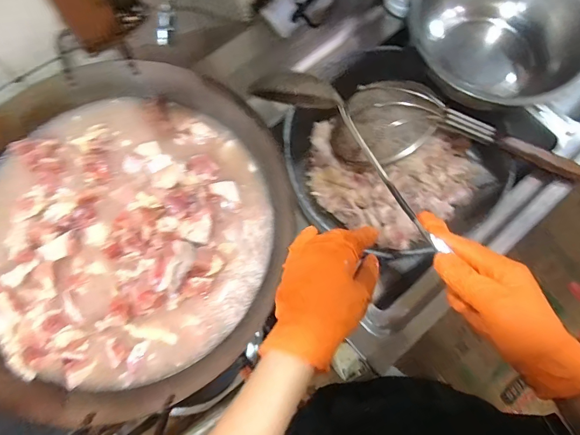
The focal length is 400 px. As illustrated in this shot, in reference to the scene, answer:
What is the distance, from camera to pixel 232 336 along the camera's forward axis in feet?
1.787

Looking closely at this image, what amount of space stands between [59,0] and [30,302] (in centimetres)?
42.2

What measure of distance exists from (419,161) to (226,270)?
0.466 meters

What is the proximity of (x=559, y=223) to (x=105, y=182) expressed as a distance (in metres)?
1.634

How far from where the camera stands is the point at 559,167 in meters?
0.738

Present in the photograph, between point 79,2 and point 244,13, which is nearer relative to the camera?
point 79,2

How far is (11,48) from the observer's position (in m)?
0.589

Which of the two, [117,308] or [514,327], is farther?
[117,308]

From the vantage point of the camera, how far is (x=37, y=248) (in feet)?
1.876

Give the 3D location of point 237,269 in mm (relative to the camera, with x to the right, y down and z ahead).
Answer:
(-73, 74, 568)

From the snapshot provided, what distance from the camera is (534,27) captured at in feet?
2.585

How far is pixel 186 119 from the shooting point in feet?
2.087

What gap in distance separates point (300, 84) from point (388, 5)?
0.587 meters

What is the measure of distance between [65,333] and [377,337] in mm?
460

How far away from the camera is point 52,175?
0.605 metres

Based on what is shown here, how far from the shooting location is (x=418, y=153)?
813mm

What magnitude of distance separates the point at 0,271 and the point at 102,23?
0.422m

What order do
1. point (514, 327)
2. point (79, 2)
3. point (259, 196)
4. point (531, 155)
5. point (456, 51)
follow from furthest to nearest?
point (456, 51) > point (531, 155) > point (259, 196) > point (514, 327) > point (79, 2)

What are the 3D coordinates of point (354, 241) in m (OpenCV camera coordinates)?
(0.069, 0.026, 0.422)

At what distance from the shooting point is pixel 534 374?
1.057 feet

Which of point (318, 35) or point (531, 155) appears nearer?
point (531, 155)

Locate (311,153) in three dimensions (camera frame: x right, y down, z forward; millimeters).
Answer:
(46, -136, 841)

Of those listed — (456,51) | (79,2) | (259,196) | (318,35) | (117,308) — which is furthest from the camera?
(318,35)
